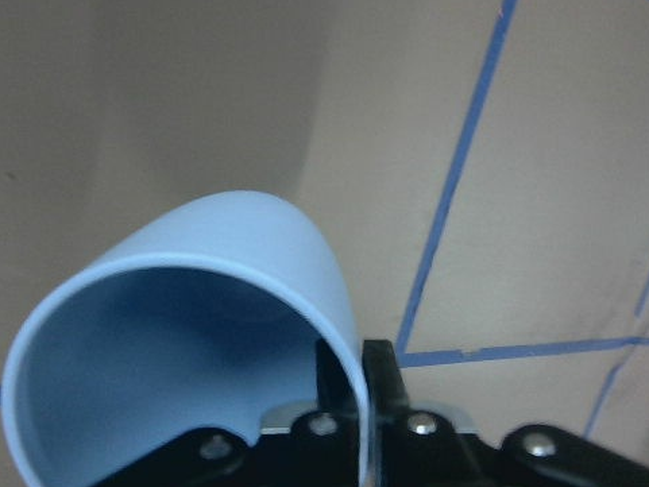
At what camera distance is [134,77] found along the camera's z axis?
228 mm

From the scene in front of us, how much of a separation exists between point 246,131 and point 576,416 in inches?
15.49

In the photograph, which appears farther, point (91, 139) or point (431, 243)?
point (431, 243)

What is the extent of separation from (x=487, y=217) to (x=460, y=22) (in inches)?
4.54

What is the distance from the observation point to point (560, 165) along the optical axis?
376 millimetres

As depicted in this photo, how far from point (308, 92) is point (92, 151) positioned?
92 mm

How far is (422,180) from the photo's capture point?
0.323 metres

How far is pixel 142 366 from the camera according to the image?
0.186 m

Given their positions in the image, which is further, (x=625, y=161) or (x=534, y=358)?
(x=534, y=358)

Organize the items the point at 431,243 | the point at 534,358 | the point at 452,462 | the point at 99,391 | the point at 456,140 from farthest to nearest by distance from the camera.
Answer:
the point at 534,358 → the point at 431,243 → the point at 456,140 → the point at 99,391 → the point at 452,462

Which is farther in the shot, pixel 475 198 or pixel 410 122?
pixel 475 198

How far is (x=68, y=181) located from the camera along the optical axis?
0.231 meters

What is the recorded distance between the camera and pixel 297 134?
27.3 cm

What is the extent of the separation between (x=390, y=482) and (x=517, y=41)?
0.260 metres

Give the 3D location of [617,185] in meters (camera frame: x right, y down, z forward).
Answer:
(0.192, -0.038, 0.416)

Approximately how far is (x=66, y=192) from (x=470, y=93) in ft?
0.645

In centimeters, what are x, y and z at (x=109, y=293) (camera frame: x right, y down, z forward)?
(-6.1, 1.4, 17.9)

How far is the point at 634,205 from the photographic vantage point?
0.436 metres

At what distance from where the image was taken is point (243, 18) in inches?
9.42

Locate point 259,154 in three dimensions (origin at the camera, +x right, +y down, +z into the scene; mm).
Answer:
(-28, -38, 268)

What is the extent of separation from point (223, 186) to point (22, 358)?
143 mm

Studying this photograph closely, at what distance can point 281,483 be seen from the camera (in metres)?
0.089

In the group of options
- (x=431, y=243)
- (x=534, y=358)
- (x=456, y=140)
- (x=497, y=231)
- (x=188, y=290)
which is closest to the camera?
(x=188, y=290)
